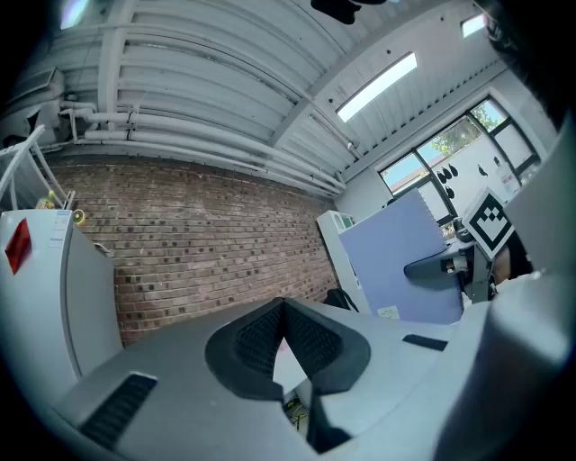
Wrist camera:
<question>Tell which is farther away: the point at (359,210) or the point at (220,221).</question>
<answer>point at (359,210)</answer>
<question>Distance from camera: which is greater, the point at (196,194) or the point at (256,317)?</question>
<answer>point at (196,194)</answer>
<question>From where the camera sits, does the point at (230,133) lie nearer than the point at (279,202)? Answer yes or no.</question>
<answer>yes</answer>
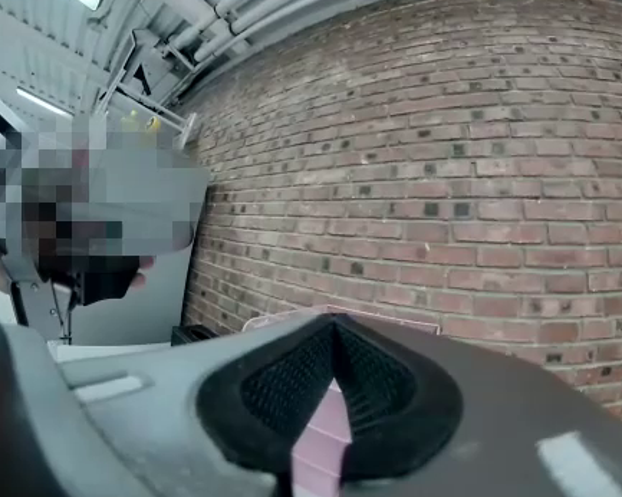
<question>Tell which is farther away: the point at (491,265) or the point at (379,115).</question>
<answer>point at (379,115)</answer>
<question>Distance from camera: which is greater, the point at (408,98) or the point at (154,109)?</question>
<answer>point at (154,109)</answer>
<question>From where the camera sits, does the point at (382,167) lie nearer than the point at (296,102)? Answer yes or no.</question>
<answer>yes</answer>
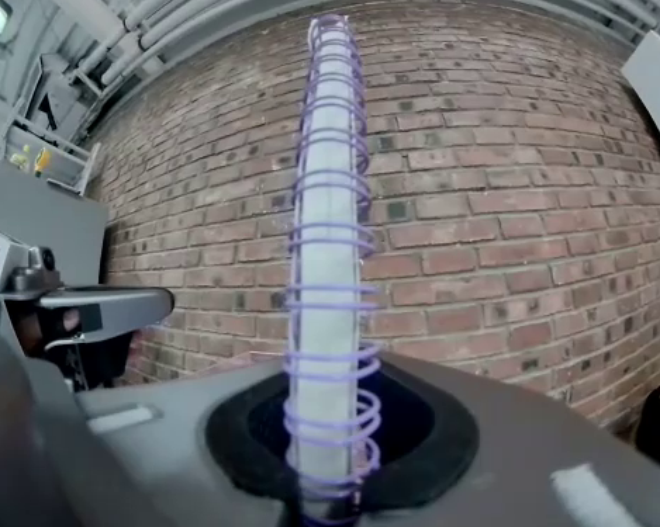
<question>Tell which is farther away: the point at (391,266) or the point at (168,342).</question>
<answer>point at (168,342)</answer>
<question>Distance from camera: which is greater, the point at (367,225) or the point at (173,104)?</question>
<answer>point at (173,104)</answer>
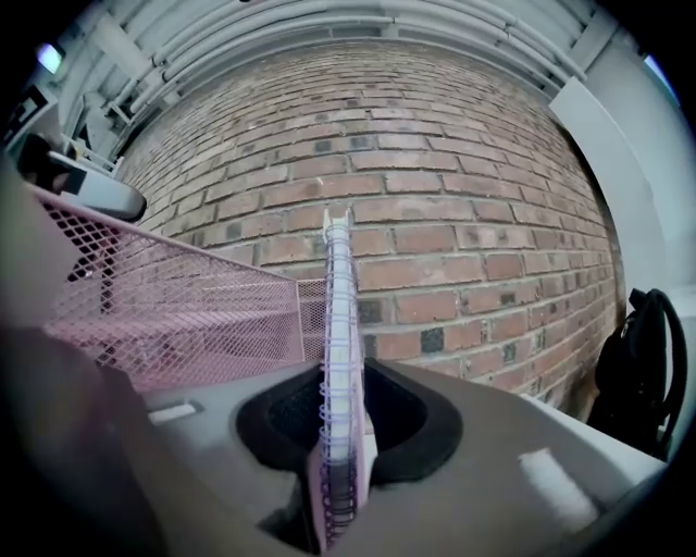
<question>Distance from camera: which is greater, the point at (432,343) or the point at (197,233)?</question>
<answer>point at (197,233)</answer>
